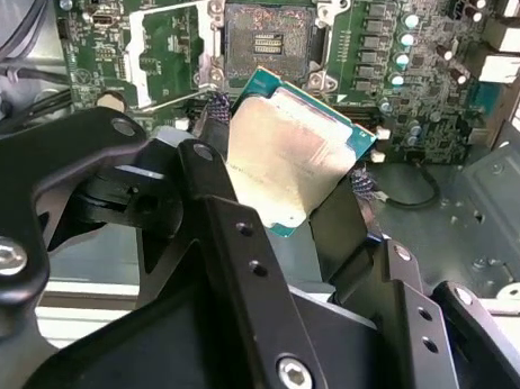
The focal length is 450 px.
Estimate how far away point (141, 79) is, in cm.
26.6
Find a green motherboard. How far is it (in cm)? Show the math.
Location: (353, 9)
Opposite edges: (62, 43), (477, 43)
Size in the image = 477 - 62 = 415 px
Physical size ~ 28.2 cm
Distance = focal length * physical size / size in the image = 450 * 28.2 / 415 = 30.6 cm
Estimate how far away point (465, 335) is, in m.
0.103
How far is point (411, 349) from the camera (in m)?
0.081
